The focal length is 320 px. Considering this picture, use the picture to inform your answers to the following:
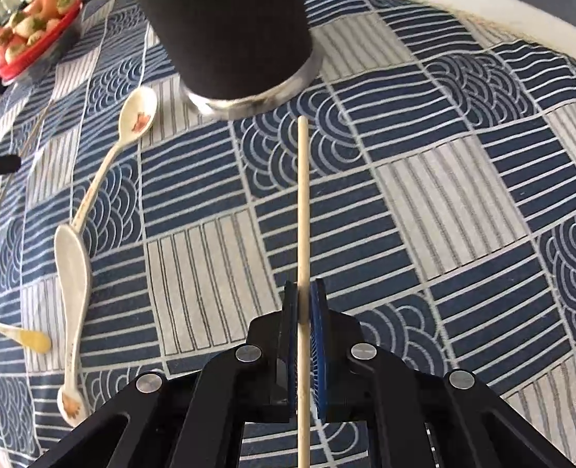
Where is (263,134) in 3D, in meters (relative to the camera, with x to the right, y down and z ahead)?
(-0.017, -0.065, 0.203)

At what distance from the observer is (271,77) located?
194 millimetres

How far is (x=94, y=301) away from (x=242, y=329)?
0.109 metres

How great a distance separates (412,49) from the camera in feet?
0.683

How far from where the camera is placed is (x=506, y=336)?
0.439 ft

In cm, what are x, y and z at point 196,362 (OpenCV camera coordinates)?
(-5.1, 7.2, 16.2)

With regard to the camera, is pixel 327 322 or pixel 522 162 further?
pixel 522 162

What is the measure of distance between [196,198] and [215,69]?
0.274 feet

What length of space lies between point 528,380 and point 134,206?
0.266 metres

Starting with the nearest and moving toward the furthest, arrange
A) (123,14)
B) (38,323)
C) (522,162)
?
(522,162) → (38,323) → (123,14)

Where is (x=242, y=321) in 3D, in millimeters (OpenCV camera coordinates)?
(-24, 47, 165)

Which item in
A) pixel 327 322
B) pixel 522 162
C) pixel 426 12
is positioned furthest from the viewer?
pixel 426 12

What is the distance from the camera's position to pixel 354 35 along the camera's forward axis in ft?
0.728

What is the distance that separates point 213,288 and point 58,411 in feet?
0.534

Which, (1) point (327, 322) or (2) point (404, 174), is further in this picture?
(2) point (404, 174)

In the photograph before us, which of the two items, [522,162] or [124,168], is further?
[124,168]

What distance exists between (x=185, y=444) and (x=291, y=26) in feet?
0.692

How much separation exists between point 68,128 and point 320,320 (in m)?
0.312

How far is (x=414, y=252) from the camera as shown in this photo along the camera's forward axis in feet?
0.525

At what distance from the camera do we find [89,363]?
0.561 feet

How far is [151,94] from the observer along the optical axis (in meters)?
0.216

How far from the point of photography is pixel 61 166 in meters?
0.240

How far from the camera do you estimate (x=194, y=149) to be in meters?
0.210
